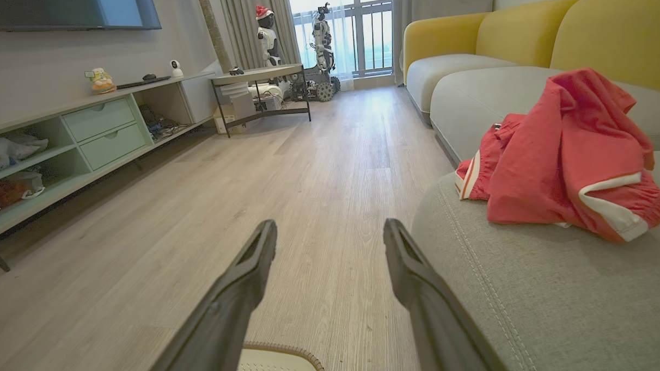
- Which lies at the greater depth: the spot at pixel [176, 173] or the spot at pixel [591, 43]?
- The spot at pixel [176, 173].
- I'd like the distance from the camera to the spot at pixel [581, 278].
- Approx. 24.7 cm.
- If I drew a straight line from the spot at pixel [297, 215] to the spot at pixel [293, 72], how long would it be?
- Approx. 151.0 cm.
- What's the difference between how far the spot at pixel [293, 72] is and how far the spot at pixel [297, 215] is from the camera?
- Approx. 108.8 cm.
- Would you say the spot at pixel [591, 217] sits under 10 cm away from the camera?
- Nope.
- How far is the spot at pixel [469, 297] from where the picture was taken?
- Approx. 28.8 cm.
